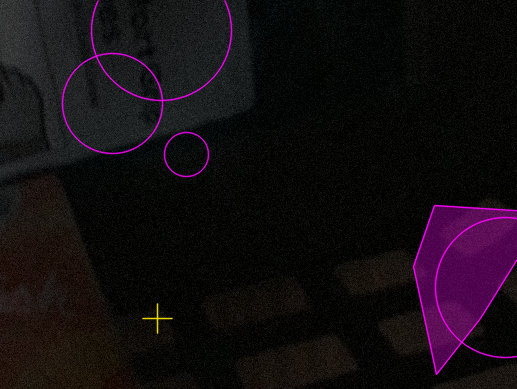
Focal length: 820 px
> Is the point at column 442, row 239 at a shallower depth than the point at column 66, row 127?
no
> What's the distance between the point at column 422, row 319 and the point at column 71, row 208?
roughly 3.4 in
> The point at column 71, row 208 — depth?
roughly 7.8 in
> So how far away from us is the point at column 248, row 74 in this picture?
roughly 8.0 in
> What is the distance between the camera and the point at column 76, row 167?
roughly 7.6 in
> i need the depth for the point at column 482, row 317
roughly 8.1 in
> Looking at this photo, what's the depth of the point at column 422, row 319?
roughly 8.1 in
